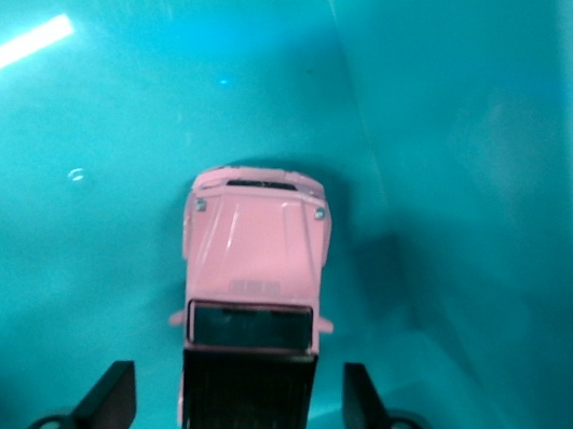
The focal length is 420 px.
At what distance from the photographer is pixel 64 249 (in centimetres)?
16.4

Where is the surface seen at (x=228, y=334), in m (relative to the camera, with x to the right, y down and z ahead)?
(-0.019, 0.039, 0.134)

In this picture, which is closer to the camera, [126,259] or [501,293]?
[501,293]

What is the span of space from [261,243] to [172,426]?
0.12 m

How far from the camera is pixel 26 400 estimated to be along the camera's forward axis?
188 mm

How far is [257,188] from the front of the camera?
5.39 inches

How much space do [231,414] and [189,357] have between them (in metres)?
0.03

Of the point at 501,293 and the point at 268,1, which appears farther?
the point at 268,1

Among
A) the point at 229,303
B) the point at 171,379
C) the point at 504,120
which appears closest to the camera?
the point at 504,120

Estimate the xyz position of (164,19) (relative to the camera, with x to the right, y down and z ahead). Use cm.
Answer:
(-4.1, -6.6, 14.1)

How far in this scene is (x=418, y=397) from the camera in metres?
0.20

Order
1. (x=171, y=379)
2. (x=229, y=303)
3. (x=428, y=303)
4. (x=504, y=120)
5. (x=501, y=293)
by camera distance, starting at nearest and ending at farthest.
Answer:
(x=504, y=120), (x=501, y=293), (x=229, y=303), (x=428, y=303), (x=171, y=379)

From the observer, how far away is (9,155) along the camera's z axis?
15.0 cm

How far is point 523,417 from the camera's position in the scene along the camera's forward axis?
0.399 feet

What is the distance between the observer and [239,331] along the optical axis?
0.442 ft

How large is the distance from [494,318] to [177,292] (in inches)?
4.75

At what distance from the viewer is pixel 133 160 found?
156mm

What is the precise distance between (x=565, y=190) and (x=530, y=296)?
33mm

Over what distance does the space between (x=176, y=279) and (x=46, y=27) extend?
104 mm

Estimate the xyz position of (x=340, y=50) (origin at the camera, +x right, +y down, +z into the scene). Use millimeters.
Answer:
(19, -58, 150)

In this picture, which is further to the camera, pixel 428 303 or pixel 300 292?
pixel 428 303

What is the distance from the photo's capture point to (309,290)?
144 millimetres

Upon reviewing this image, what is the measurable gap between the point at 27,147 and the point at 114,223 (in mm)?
42
